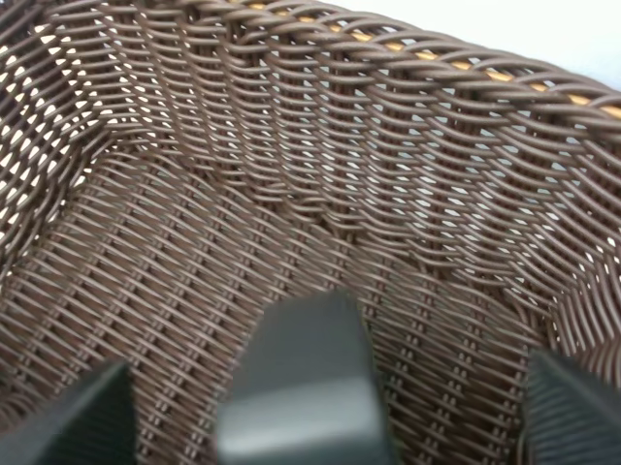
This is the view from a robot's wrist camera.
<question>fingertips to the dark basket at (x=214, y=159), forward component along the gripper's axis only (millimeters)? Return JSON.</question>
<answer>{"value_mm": 194}</answer>
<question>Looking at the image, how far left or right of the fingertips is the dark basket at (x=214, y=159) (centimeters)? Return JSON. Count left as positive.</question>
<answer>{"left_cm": 5.3}</answer>
